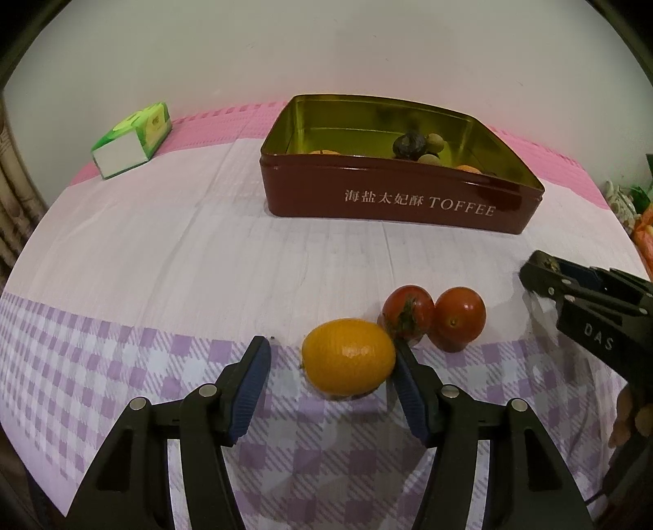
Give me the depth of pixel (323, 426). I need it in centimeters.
The depth is 10.0 cm.
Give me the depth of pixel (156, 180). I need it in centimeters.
The depth is 22.6 cm.
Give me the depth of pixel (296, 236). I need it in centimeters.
The depth is 16.9 cm.
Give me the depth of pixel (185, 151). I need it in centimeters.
The depth is 26.5 cm.
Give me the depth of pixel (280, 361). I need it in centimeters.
The depth is 11.9 cm.
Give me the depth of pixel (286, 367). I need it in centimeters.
The depth is 11.7 cm.
